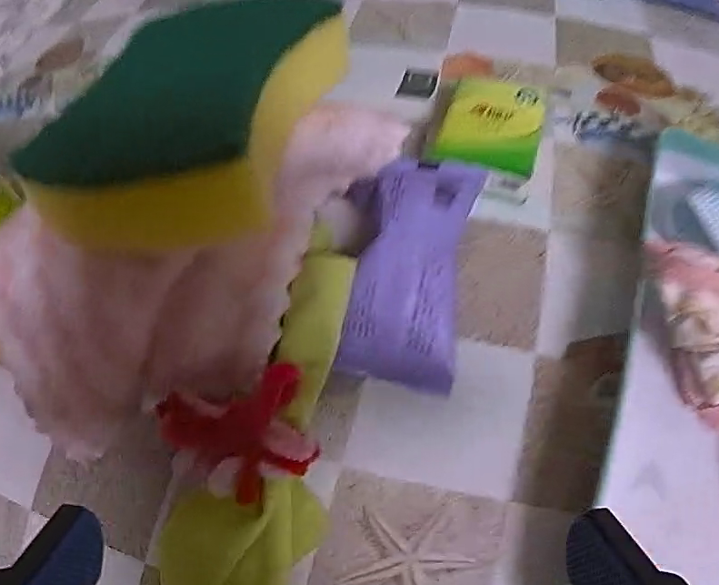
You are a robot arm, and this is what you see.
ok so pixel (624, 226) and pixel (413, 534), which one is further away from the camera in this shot pixel (624, 226)
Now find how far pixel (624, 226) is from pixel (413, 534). 17.1 centimetres
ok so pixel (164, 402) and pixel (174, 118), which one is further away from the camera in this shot pixel (164, 402)
